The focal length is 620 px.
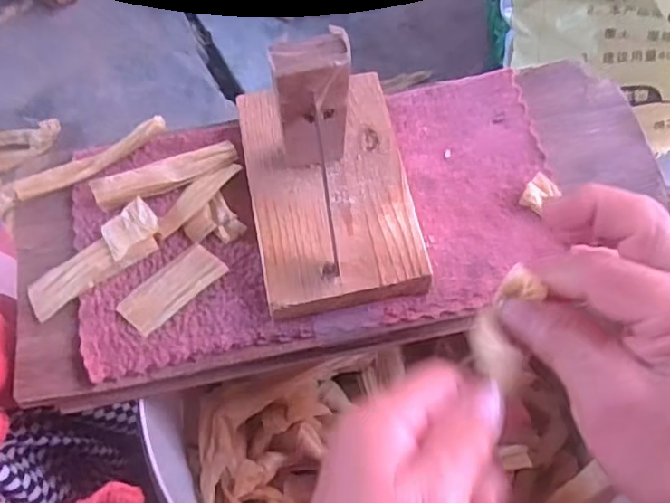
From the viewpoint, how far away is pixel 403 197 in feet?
1.167

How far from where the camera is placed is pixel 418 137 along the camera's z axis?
39.0cm

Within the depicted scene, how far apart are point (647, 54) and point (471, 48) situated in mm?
253

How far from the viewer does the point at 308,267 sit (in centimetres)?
34.0

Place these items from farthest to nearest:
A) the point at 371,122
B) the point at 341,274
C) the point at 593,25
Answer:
the point at 593,25, the point at 371,122, the point at 341,274

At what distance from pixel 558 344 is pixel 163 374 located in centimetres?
20.8

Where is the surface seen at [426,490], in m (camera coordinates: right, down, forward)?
(0.031, 0.080, 0.209)

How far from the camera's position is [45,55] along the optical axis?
0.844m

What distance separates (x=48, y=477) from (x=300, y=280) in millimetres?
225

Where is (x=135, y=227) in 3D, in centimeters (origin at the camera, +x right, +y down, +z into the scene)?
(-11.5, -1.4, 36.0)

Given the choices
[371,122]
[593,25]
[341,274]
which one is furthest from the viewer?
[593,25]

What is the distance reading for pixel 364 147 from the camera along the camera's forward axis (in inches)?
14.58

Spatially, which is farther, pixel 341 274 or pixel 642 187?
pixel 642 187

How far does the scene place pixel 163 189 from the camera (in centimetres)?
37.9

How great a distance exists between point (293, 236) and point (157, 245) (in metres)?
0.082

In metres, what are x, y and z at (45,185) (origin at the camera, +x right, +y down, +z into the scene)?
(-0.175, -0.040, 0.378)

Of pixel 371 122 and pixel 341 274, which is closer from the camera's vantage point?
pixel 341 274

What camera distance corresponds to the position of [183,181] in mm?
378

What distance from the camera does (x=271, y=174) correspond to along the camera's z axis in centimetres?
36.4

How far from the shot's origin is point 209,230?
0.365 meters

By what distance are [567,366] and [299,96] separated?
162 mm

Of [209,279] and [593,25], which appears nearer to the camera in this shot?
[209,279]
